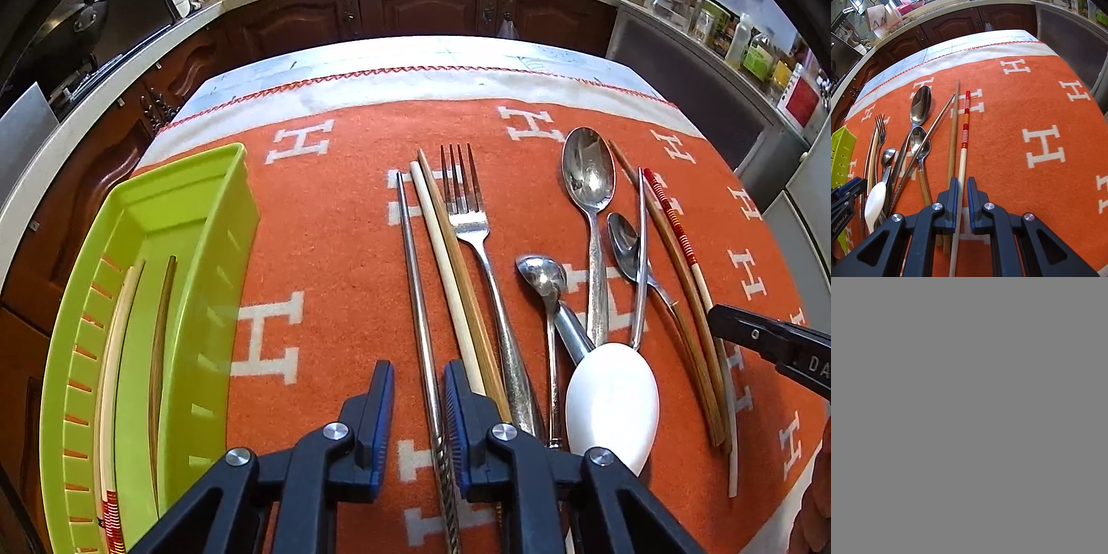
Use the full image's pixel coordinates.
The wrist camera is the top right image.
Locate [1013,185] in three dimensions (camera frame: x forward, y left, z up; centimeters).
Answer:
(11.6, -4.3, -4.5)

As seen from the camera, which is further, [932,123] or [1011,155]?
[932,123]

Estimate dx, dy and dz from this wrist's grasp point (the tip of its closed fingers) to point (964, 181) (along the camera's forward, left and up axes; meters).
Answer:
(0.002, -0.001, 0.001)

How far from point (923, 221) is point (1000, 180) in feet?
0.274

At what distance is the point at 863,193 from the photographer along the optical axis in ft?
0.494

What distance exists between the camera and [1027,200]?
4.15 inches

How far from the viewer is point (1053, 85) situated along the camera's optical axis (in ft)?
0.516

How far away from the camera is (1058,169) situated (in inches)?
4.32

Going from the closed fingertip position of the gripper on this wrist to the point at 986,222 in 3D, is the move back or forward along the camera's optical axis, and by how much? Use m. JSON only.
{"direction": "back", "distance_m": 0.058}

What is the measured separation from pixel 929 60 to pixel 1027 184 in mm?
328

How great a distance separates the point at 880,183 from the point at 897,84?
0.244 m

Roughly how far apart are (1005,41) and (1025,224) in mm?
361

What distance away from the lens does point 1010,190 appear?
114 mm

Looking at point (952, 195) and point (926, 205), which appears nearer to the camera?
point (952, 195)

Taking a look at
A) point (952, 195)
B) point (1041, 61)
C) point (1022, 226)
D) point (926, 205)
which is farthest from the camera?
point (1041, 61)

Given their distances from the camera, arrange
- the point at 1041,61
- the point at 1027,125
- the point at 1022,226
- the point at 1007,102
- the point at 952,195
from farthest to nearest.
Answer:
the point at 1041,61 → the point at 1007,102 → the point at 1027,125 → the point at 952,195 → the point at 1022,226

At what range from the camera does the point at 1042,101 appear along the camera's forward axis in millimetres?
150

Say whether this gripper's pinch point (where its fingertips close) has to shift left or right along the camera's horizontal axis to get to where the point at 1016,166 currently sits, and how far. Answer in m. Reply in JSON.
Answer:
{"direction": "right", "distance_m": 0.054}

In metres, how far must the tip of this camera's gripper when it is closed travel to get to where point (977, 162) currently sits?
0.026

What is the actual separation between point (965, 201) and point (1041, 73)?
218 millimetres

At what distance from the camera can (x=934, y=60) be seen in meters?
0.270

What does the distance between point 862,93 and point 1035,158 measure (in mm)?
580

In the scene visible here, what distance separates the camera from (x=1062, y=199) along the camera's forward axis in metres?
0.095

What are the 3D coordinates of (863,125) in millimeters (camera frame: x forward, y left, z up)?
(238, 254, 37)

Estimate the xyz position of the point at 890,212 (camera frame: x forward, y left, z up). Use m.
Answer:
(0.126, 0.101, -0.095)

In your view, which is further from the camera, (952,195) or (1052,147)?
(1052,147)

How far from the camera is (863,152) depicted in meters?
0.195
